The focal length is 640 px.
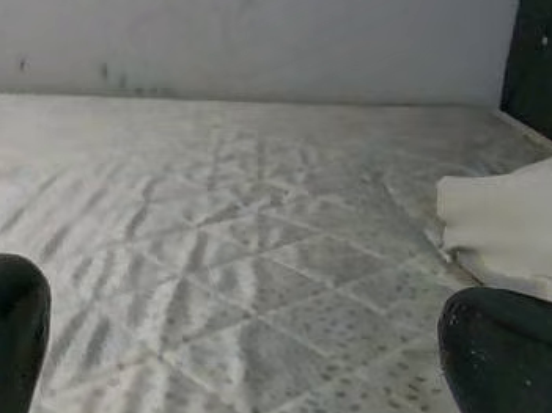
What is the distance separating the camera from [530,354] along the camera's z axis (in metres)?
0.080

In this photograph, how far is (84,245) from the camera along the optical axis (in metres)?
0.635

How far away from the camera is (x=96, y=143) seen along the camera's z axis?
1.005 metres

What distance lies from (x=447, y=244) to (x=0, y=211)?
0.490 m

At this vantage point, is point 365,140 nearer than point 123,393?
No

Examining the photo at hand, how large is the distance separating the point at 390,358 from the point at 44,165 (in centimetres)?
59.9

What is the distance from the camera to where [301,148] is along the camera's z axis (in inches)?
41.03

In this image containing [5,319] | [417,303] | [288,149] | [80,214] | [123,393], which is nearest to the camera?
[5,319]

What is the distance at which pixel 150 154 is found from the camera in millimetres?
960

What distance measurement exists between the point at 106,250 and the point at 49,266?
0.061 metres

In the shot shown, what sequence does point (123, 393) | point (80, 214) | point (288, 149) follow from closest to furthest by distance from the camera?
point (123, 393) → point (80, 214) → point (288, 149)

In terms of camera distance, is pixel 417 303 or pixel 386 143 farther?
pixel 386 143

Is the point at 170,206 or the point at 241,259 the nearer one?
the point at 241,259

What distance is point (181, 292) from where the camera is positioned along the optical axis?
1.816 feet

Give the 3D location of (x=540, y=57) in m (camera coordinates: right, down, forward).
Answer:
(0.461, -0.260, 1.201)

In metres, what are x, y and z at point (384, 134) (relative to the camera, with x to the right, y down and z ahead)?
(0.183, -0.122, 1.139)

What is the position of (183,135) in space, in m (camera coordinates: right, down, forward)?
(-0.157, -0.117, 1.074)

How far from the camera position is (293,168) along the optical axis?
0.929 meters

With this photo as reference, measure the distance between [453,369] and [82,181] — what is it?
0.777 m

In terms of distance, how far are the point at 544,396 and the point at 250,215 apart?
2.193 feet

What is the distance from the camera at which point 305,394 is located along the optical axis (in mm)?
430

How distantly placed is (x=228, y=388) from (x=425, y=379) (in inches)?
5.66

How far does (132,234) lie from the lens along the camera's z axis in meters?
0.670
